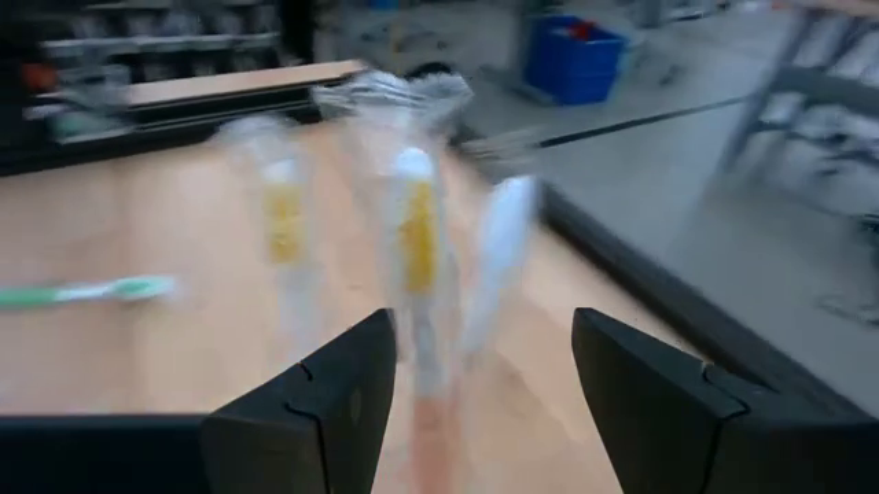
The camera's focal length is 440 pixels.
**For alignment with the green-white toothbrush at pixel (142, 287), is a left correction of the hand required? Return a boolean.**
true

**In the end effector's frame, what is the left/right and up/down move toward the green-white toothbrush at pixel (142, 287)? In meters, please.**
left: 0.201 m / down: 0.065 m

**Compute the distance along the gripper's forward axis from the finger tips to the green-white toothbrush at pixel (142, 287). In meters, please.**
approx. 0.155 m

